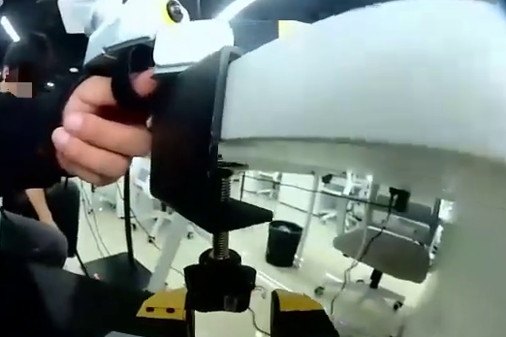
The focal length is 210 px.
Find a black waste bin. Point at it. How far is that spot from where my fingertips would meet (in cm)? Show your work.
Where the fingertips would meet: at (251, 275), depth ≈ 12.8 cm
Black waste bin: at (283, 242), depth ≈ 134.7 cm
Ahead = object depth − fingertip depth = 134.7 − 12.8 = 121.9 cm
Right of the fingertips ≈ 32.4 cm
Down from the fingertips ≈ 29.2 cm
Straight-line distance = √(ahead² + right² + down²) = √(121.9² + 32.4² + 29.2²) = 129.5 cm
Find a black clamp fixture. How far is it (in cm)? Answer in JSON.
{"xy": [187, 122], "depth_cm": 6.2}
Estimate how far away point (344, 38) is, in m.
0.023
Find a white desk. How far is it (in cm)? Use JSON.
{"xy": [381, 84], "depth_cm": 2.0}
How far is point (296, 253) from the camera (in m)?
1.380
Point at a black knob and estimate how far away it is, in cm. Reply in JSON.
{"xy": [220, 287], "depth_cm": 9.3}
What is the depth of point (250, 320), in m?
0.822
